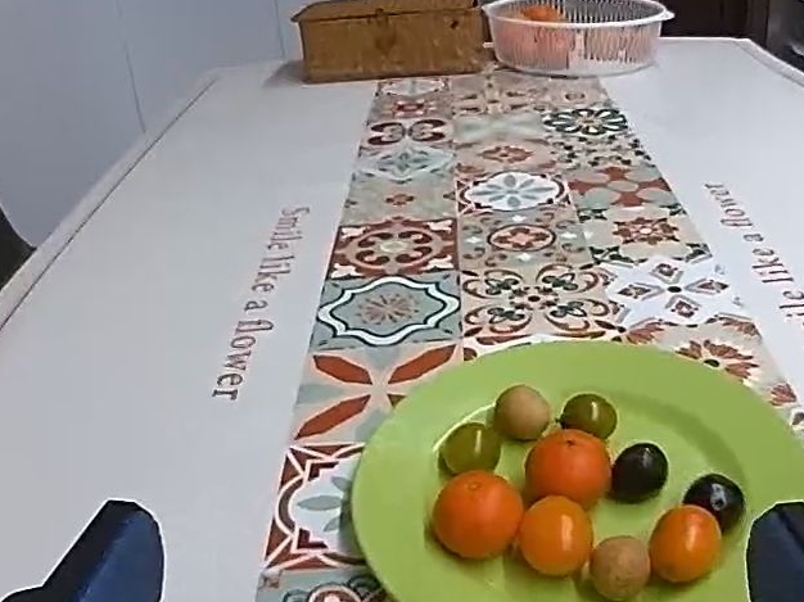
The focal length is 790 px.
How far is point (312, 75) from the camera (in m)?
1.066
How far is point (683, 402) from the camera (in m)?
0.409
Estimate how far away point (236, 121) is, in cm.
95.1
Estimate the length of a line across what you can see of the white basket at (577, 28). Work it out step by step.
Physical span ≈ 23.8 cm
Edges: (489, 33), (662, 33)
Span in the image = 662 - 489 = 173 px
